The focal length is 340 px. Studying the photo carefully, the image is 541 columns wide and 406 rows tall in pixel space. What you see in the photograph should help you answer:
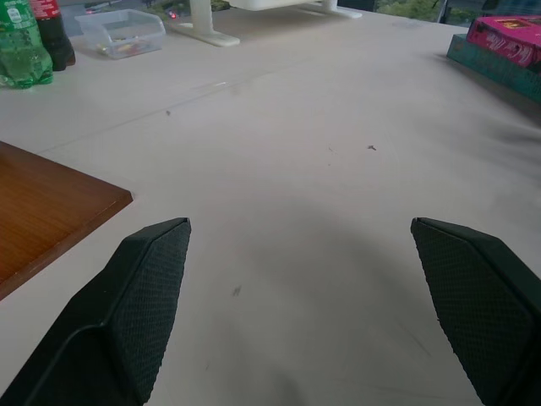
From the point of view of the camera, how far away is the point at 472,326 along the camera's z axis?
73mm

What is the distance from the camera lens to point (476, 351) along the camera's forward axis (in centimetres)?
7.1

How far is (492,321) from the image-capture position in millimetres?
66

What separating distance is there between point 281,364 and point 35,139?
30.4 centimetres

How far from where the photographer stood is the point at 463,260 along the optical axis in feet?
0.250

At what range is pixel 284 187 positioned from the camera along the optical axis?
0.815 feet

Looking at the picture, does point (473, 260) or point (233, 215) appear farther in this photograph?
point (233, 215)

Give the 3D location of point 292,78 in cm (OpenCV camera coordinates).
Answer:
(2.9, -16.4, 43.2)

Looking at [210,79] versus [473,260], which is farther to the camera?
[210,79]

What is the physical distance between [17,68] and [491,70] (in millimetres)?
606

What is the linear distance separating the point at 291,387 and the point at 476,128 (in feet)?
1.027

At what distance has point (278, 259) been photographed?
193 millimetres

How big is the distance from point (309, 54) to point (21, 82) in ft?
1.283

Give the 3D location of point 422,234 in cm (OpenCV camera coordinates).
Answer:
(4.4, 0.9, 9.6)

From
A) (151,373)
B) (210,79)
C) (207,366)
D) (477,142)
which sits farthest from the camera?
(210,79)

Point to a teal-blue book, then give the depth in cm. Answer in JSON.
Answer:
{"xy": [494, 71], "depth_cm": 43.7}

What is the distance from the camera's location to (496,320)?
2.57 inches

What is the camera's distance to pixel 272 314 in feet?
0.541
